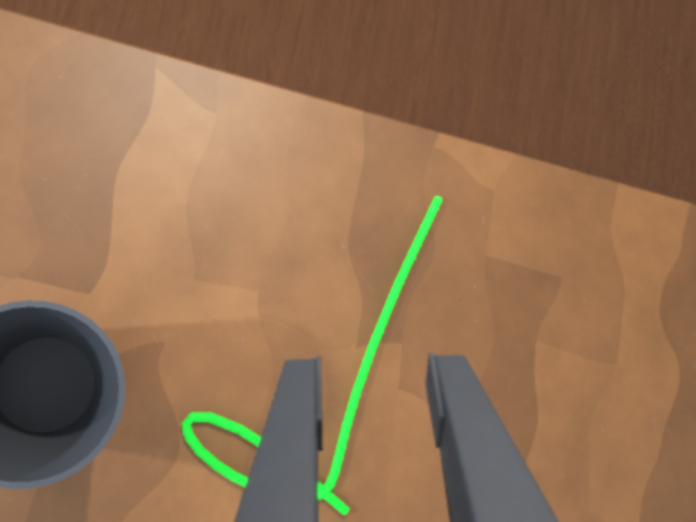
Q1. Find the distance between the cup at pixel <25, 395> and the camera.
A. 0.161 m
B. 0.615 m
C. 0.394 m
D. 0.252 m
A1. C

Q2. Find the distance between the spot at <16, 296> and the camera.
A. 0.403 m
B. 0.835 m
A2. A

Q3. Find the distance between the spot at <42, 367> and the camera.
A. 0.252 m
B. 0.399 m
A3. B

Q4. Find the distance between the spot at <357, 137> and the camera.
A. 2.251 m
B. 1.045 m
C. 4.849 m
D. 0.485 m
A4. D

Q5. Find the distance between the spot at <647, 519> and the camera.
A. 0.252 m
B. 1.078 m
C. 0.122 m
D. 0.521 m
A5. D

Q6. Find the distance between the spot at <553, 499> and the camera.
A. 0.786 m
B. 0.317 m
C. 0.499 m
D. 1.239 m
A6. C

